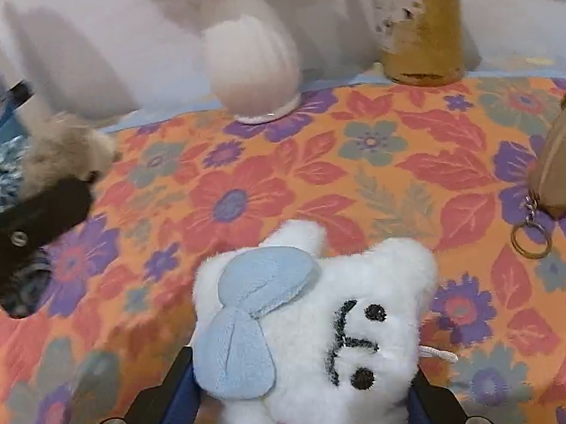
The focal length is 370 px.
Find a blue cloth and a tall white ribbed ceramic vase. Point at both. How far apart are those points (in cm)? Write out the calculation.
Blue cloth: at (258, 282), depth ≈ 10.7 cm
Tall white ribbed ceramic vase: at (251, 57), depth ≈ 30.7 cm
Offset in the image plane ≈ 19.3 cm
Depth offset = 30.7 − 10.7 = 20.0 cm
Distance = √(offset in the image plane² + depth offset²) = √(19.3² + 20.0²) = 27.8 cm
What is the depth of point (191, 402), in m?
0.098
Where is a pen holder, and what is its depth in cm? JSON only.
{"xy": [418, 27], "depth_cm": 29.5}
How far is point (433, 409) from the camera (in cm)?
8.0
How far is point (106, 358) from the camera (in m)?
0.210
